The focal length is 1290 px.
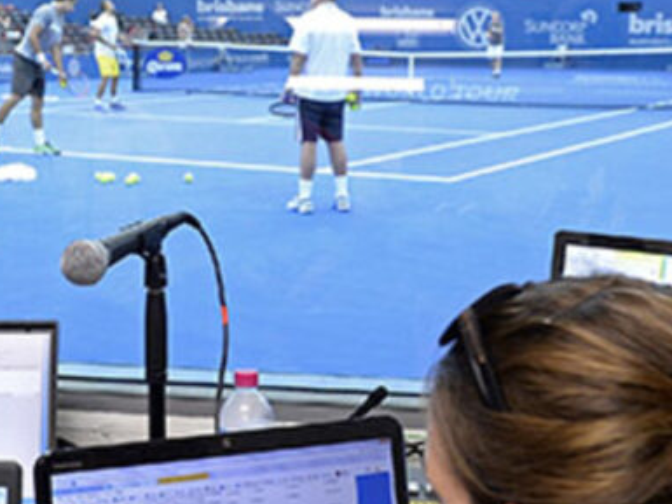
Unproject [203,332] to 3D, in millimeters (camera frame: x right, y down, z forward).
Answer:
(-365, 221, 3556)

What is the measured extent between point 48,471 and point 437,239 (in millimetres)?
3558

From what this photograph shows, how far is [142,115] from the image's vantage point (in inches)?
174

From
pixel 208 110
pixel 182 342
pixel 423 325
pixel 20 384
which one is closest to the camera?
pixel 20 384

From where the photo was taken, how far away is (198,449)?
5.21 feet

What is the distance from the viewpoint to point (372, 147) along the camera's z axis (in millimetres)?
5004

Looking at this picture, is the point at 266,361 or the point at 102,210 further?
the point at 102,210

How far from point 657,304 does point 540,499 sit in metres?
0.16

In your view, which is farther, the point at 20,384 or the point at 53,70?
the point at 53,70

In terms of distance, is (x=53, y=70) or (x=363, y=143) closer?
(x=53, y=70)

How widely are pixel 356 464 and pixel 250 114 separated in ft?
9.61

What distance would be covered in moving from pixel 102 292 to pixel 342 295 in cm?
96

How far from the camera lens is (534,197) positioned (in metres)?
5.17

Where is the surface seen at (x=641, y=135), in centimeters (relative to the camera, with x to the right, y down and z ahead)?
(102, -40, 465)

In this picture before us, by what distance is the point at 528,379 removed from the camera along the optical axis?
93 cm

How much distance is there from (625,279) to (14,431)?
1.29m

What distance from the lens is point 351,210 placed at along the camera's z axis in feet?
17.2

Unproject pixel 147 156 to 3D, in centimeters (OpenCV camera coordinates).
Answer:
(-70, -36, 480)

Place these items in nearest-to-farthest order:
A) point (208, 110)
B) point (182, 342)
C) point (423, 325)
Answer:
point (182, 342) → point (423, 325) → point (208, 110)

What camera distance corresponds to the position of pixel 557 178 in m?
5.12

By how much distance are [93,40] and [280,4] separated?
0.55 meters

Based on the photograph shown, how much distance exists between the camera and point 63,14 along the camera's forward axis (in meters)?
3.48

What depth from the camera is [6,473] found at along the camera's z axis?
1589 millimetres
